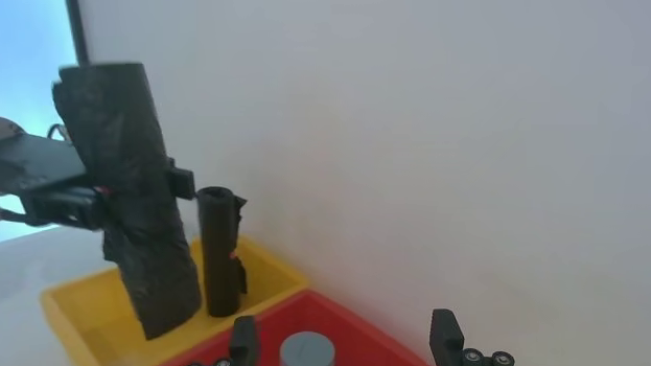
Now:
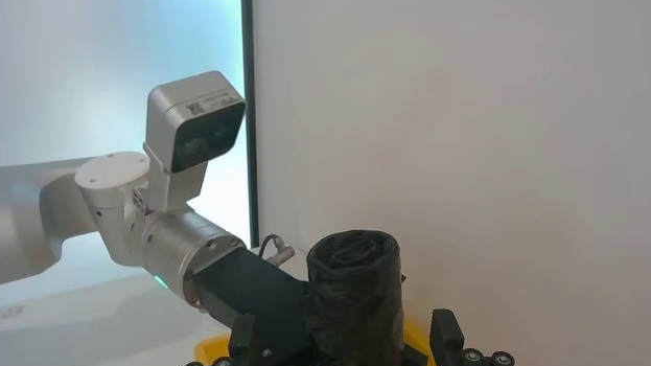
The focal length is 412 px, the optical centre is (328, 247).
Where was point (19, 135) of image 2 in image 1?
out of view
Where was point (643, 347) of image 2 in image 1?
[422, 214]
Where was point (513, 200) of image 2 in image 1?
[325, 116]
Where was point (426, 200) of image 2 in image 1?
[261, 131]
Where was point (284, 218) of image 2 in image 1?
hidden
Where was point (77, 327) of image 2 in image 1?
out of view
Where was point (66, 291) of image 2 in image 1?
out of view
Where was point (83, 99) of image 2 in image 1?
out of view
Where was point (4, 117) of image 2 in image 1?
out of view
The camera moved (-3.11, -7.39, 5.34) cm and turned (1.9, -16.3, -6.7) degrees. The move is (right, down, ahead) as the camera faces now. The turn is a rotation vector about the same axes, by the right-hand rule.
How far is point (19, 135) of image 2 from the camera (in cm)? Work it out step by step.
In image 1: out of view, so can't triangulate
Depth ≈ 63.2 cm
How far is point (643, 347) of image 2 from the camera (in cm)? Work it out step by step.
In image 1: (422, 214)
Lens distortion: small
With the camera's turn undone = (422, 214) rotated by (-1.9, 16.3, 6.7) degrees = (560, 245)
Disparity in y = 245 - 347 = -102 px
Pixels from centre = 245 - 247 = -2 px
Depth = (focal length * move down - pixels from centre * move ahead) / disparity = (412 * (-7.39) - (-2) * 5.34) / (-102) = (-3044.68 - (-10.68)) / (-102) = -3034 / (-102) = 29.7 cm
